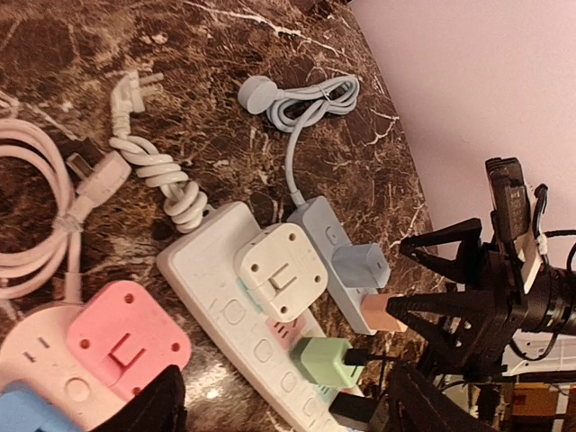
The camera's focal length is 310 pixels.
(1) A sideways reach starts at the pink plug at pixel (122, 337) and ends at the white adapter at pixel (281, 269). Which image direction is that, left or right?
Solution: Right.
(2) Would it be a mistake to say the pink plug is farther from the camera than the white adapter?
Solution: Yes.
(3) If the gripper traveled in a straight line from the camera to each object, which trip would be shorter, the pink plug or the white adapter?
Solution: The pink plug.
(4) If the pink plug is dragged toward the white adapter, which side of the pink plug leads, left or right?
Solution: Right.
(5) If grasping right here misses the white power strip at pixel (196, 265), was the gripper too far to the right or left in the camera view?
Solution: Right.
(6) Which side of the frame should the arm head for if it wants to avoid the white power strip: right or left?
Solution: Right.
